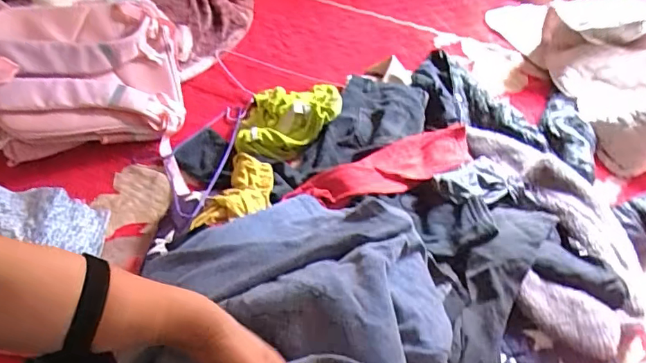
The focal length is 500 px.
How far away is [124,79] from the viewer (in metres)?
1.062

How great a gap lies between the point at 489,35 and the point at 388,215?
43.93 inches

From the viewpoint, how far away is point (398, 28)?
4.883ft

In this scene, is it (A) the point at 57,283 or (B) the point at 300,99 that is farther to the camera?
(B) the point at 300,99

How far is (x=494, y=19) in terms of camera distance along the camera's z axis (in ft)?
5.480

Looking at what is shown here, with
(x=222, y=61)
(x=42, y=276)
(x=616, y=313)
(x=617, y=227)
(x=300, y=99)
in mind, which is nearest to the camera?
(x=42, y=276)

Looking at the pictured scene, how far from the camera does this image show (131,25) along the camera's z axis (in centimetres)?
106.4

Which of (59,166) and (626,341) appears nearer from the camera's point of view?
(626,341)

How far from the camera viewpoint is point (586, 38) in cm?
138.3

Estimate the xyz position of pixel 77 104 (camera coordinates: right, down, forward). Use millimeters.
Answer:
(-493, -156, 991)

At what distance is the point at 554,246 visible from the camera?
92.0 centimetres

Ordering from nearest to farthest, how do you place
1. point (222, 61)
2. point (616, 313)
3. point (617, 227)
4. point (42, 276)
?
point (42, 276) → point (616, 313) → point (617, 227) → point (222, 61)

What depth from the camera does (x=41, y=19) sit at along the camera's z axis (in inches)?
39.37

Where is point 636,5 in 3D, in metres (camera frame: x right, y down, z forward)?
(0.816, -0.460, 1.364)

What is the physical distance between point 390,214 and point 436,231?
0.909 ft

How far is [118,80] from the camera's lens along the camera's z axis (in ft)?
3.450

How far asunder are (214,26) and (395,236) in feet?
2.836

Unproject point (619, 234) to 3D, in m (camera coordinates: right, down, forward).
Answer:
(0.560, 0.100, 0.985)

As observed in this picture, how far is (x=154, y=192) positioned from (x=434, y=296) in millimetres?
621

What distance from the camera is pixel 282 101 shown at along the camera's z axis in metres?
1.111

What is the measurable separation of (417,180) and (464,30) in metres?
0.785

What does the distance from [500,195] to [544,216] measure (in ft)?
0.294

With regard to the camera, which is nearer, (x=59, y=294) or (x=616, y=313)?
(x=59, y=294)
